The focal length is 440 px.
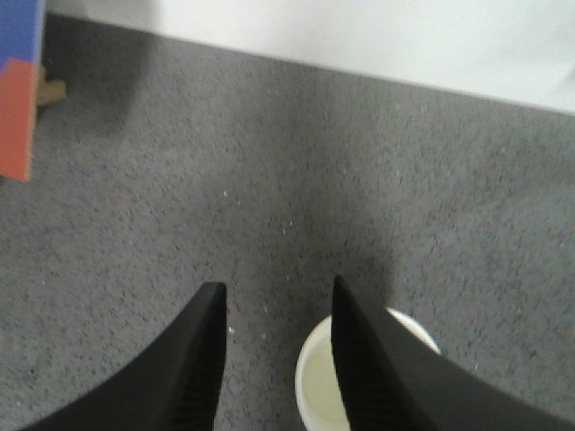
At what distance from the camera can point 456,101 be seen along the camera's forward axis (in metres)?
0.470

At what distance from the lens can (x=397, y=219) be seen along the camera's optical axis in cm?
42.1

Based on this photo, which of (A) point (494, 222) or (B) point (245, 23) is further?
(B) point (245, 23)

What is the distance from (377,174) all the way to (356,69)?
12.9cm

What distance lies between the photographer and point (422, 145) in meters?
0.450

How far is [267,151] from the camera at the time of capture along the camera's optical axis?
1.461ft

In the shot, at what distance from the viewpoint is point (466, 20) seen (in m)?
0.431

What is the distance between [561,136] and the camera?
1.499 ft

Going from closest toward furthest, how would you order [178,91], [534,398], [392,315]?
[392,315], [534,398], [178,91]

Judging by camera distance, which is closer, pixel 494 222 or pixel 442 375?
pixel 442 375

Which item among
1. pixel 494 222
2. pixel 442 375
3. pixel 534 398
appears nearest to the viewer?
pixel 442 375

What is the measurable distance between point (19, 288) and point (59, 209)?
0.077 metres

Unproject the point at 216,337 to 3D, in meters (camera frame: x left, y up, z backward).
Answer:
(0.014, -0.032, -0.104)

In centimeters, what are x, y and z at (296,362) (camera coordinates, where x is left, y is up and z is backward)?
(-1.7, -13.6, -36.9)

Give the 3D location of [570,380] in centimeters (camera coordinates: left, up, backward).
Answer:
(-24.5, -15.1, -37.0)

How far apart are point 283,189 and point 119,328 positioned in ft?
0.627

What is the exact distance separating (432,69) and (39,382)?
481 millimetres

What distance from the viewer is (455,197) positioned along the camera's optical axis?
16.93 inches

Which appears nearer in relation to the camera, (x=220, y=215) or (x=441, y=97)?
(x=220, y=215)

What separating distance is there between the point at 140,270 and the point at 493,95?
40.6 cm

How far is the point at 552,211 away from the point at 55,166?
481 millimetres

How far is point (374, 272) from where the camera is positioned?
401 millimetres

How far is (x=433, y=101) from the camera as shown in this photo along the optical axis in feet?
1.538
